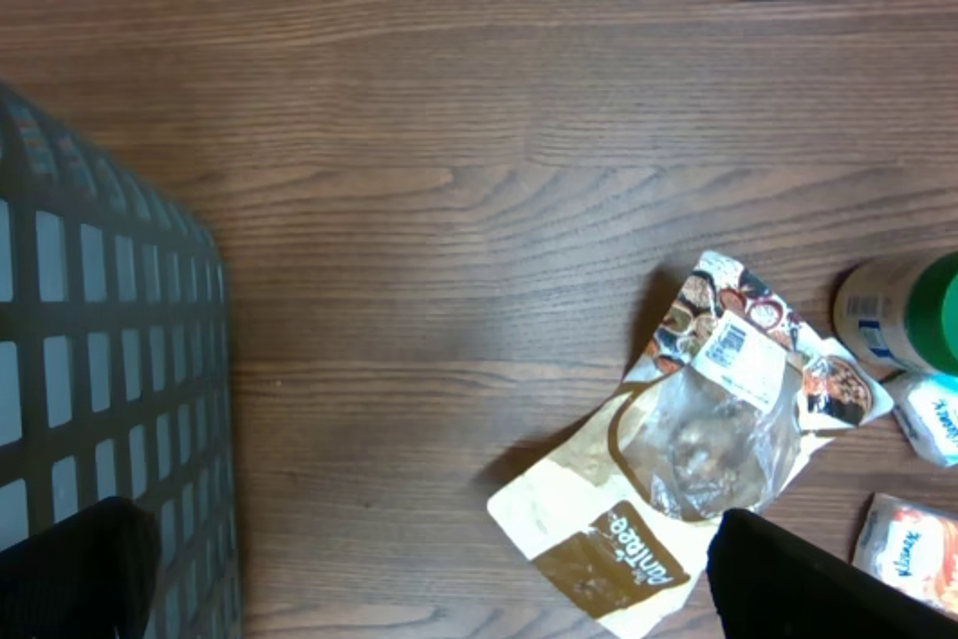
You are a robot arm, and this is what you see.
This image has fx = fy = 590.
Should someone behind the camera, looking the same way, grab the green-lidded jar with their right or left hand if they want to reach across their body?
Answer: Left
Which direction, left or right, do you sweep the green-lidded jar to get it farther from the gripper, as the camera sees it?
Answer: Right
